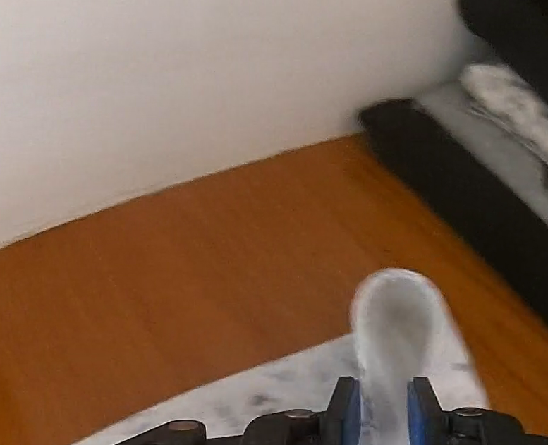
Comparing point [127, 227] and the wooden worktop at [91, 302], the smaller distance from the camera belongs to the wooden worktop at [91, 302].
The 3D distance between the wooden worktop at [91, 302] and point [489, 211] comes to 174 mm.
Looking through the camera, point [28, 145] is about 183 mm away.
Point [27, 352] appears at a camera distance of 152 mm.
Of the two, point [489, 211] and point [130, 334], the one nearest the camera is point [130, 334].
